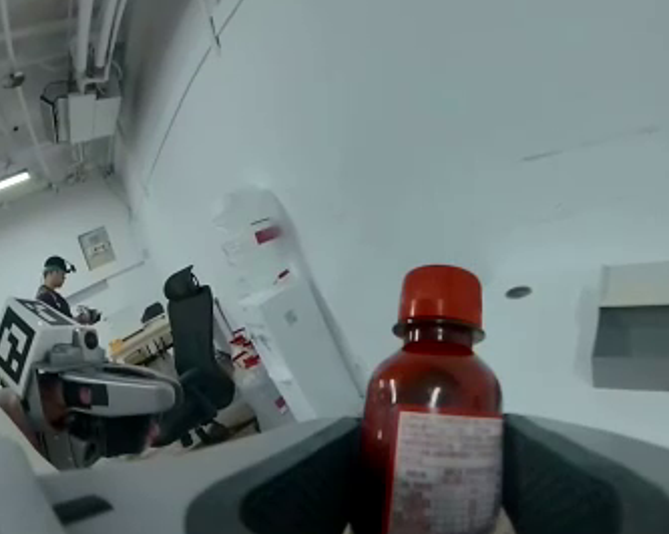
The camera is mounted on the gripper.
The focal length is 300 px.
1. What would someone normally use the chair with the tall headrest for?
Sitting on
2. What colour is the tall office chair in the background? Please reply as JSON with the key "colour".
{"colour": "black"}
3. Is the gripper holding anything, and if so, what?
A red bottle with a label
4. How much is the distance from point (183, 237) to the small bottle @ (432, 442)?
2.856 metres
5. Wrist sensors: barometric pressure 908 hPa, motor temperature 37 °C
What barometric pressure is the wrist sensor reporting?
The barometric pressure is 908 hPa.
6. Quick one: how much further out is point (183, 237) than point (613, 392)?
2.344 metres
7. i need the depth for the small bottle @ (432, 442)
0.072 metres
